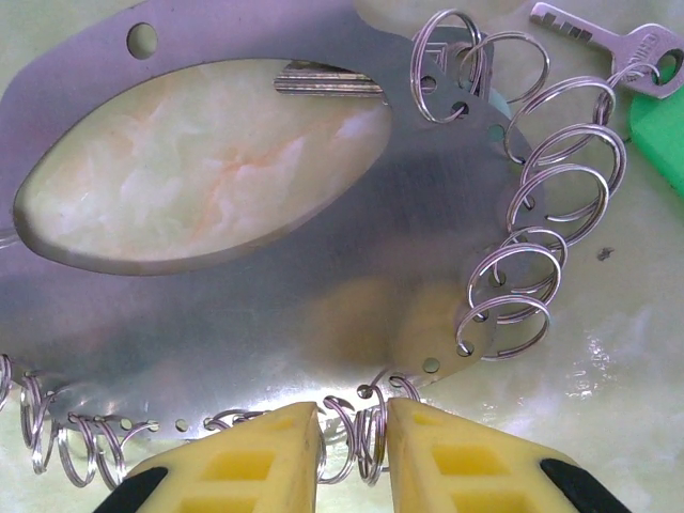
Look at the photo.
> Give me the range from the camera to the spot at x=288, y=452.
The spot at x=288, y=452 sits 6.8 cm from the camera.
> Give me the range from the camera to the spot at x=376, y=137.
The spot at x=376, y=137 sits 10.6 cm from the camera.
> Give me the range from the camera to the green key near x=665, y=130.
The green key near x=665, y=130 sits 9.2 cm from the camera.
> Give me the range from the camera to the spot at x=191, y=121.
The spot at x=191, y=121 sits 11.4 cm from the camera.
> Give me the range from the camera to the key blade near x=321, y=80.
The key blade near x=321, y=80 sits 10.6 cm from the camera.
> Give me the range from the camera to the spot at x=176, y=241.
The spot at x=176, y=241 sits 12.0 cm from the camera.
